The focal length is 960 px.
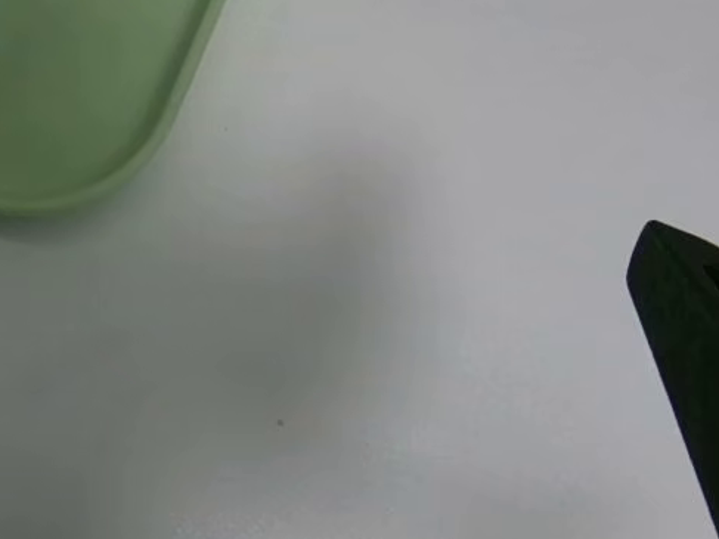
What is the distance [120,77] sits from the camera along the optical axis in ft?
0.72

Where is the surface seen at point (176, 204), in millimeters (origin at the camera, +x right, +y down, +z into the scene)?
(-43, -15, 219)

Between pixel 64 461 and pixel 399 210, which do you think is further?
pixel 399 210

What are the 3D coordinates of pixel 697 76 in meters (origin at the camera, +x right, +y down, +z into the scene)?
(0.080, -0.047, 0.253)

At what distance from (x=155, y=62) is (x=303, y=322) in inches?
2.75

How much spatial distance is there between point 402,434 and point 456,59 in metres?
0.09

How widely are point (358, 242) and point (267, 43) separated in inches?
2.06

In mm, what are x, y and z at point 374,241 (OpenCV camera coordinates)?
(3, -6, 228)

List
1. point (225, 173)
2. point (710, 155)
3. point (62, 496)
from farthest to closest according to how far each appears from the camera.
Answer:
point (710, 155) > point (225, 173) > point (62, 496)

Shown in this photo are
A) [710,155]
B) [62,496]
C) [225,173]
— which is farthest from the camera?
[710,155]

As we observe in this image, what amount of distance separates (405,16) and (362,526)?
121 mm

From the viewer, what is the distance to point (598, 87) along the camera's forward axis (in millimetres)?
247

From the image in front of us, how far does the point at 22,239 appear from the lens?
21.0 centimetres

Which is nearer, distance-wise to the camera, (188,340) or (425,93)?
(188,340)

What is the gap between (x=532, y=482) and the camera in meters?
0.23

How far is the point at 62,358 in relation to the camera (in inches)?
8.17

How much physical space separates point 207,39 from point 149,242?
51mm

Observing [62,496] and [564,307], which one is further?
[564,307]

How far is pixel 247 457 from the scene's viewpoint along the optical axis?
21.3cm

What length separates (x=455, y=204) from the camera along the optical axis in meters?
0.23

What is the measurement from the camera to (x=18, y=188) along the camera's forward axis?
0.21 m

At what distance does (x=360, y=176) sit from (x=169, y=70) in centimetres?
5.1

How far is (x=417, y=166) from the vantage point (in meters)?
0.23
